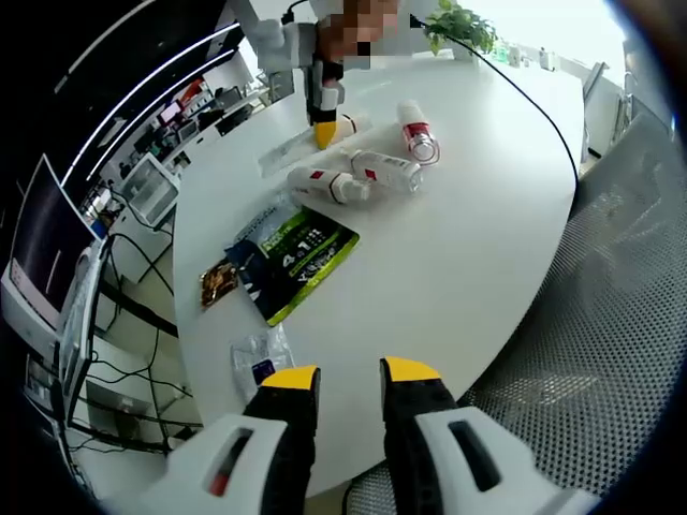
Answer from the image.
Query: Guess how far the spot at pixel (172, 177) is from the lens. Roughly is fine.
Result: 126 centimetres
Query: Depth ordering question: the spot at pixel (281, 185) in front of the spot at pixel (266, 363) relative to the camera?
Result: no
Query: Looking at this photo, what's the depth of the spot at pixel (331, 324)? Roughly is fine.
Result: 17 centimetres
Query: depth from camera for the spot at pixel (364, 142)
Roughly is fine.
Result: 32 centimetres
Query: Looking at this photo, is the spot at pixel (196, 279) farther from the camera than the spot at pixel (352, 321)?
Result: yes
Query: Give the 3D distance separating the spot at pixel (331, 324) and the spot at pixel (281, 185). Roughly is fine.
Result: 24 centimetres
